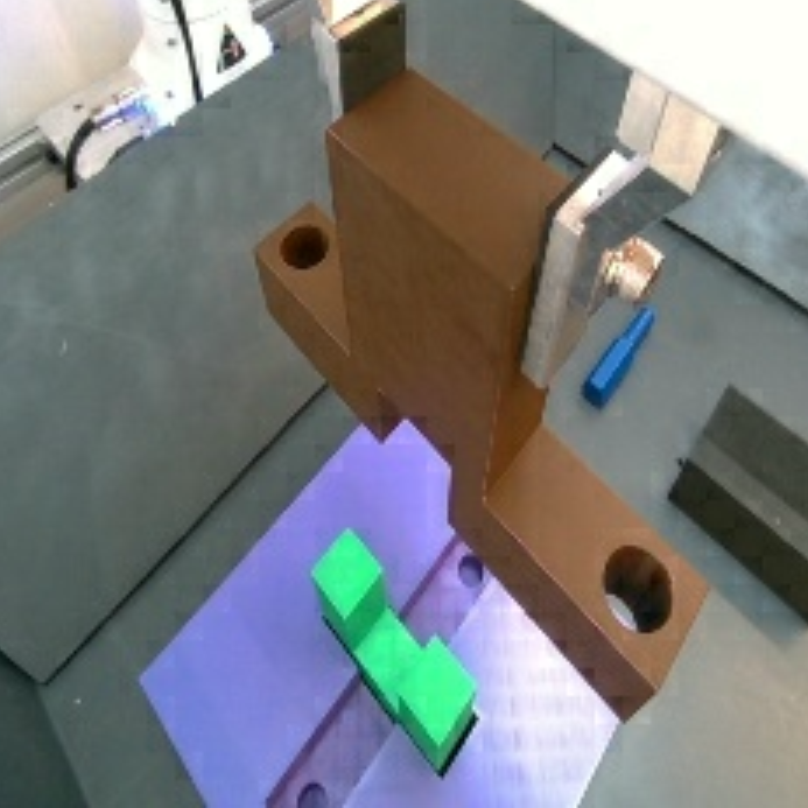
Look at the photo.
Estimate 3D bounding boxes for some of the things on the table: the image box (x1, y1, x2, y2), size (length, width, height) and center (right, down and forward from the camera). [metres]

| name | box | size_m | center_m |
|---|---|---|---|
| blue plastic peg | [581, 304, 654, 409] | [0.100, 0.022, 0.019] | [0.201, -0.042, 0.498] |

